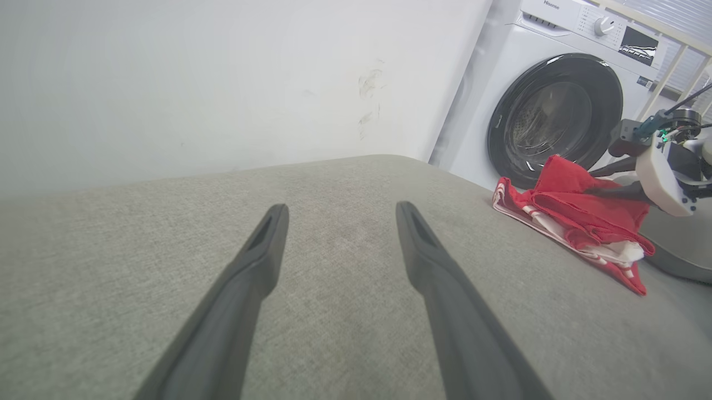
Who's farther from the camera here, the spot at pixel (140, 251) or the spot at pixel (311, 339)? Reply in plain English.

The spot at pixel (140, 251) is further away.

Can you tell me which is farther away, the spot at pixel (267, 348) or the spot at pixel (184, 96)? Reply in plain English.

My answer is the spot at pixel (184, 96).

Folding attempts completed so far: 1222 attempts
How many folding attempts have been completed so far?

1222 attempts

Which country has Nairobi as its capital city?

Nairobi is the capital of Kenya.

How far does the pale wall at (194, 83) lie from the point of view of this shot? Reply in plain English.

Roughly 0.403 m.

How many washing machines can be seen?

There is one washing machine in view.

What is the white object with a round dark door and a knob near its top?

It is a front-loading washing machine.

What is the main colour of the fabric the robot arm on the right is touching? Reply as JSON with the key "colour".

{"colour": "red"}

